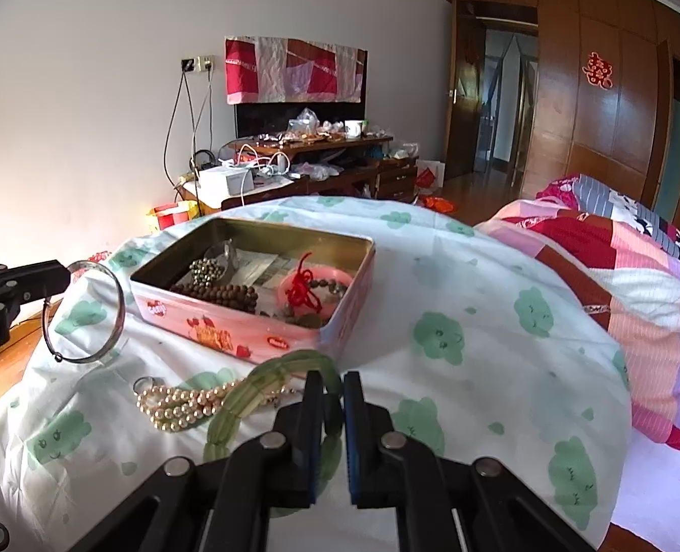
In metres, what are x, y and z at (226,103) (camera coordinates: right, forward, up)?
(-0.568, 1.339, 0.900)

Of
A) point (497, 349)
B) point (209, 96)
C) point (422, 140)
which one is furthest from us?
point (422, 140)

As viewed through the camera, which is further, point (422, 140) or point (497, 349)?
point (422, 140)

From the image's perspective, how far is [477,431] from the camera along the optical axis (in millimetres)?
172

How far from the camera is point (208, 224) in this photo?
0.34m

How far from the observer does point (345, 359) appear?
0.23m

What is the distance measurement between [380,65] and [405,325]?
227.3 cm

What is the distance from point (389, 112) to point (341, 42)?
72.2cm

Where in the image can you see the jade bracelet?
[283,376]

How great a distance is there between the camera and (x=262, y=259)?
1.149 feet

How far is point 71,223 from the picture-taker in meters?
1.02

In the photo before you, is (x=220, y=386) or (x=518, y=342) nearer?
(x=220, y=386)

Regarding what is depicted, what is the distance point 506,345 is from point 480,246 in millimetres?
182

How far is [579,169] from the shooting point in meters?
2.01

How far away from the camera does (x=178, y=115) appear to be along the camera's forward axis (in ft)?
3.94

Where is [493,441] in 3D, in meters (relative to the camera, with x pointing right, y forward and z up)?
(0.102, 0.163, -0.106)

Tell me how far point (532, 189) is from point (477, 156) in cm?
137.3

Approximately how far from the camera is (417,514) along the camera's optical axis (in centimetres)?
4.6
